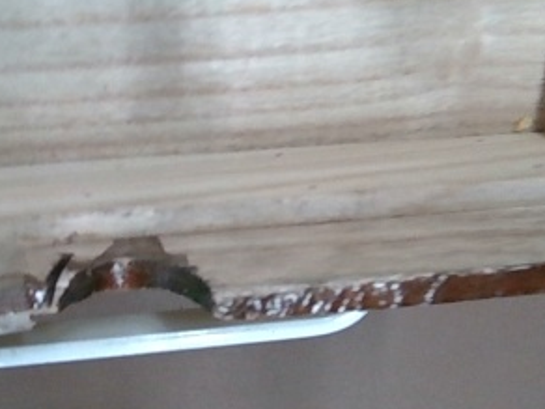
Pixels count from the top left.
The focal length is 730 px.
[INFO] the handle near [111, 344] z-depth (millimetres): 216
[INFO] point [385, 99] z-depth (millimetres): 243
[INFO] point [273, 60] z-depth (millimetres): 227
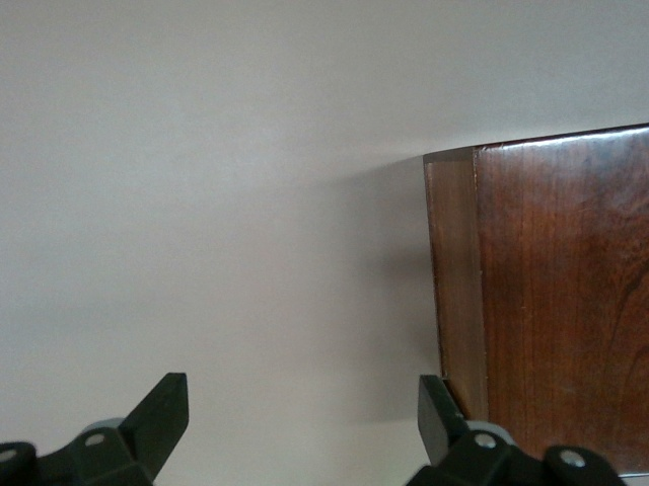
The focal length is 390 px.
[INFO] point [131, 70] z-depth (millimetres): 537
[INFO] the dark box near [558, 294] z-depth (millimetres): 359
[INFO] point [411, 318] z-depth (millimetres): 590
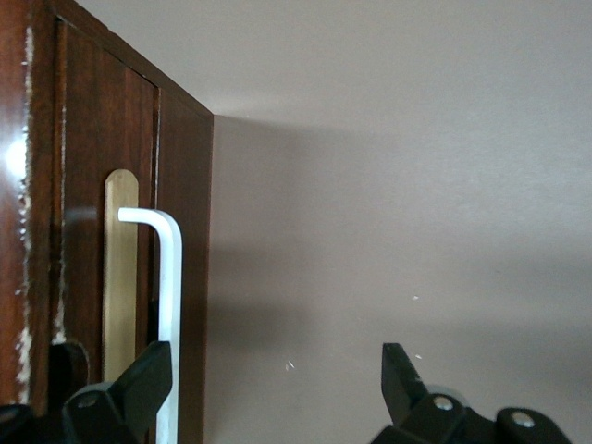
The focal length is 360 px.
[INFO] point [512, 145] z-depth (millimetres): 316
[INFO] point [487, 399] z-depth (millimetres): 325
[INFO] the drawer near [98, 213] z-depth (millimetres): 181
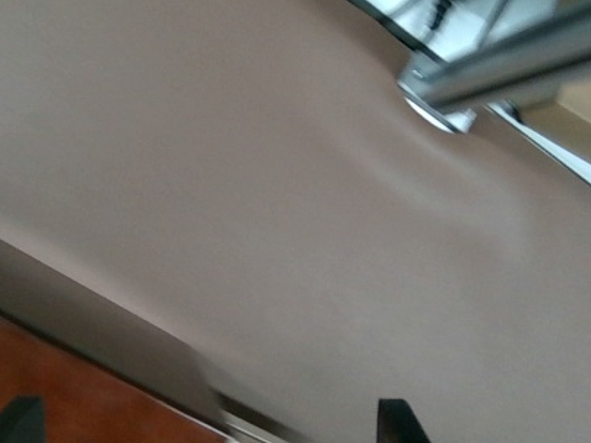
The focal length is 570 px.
[INFO] the aluminium post near [563, 47] z-depth (millimetres): 326
[INFO] point [147, 268] z-depth (millimetres): 480
[INFO] point [540, 66] z-depth (millimetres): 351
